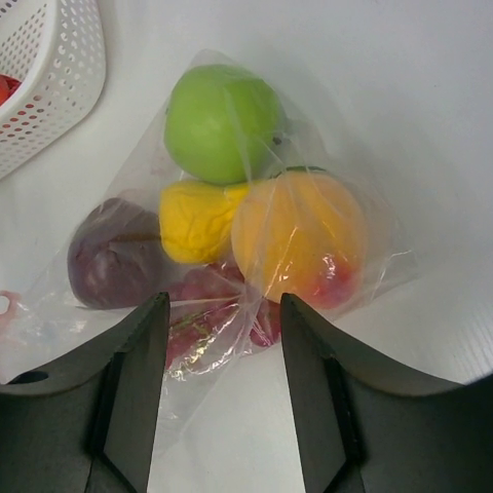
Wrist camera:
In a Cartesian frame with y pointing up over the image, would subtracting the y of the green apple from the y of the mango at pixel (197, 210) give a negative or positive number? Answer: negative
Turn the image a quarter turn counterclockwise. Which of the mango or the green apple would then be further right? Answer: the mango
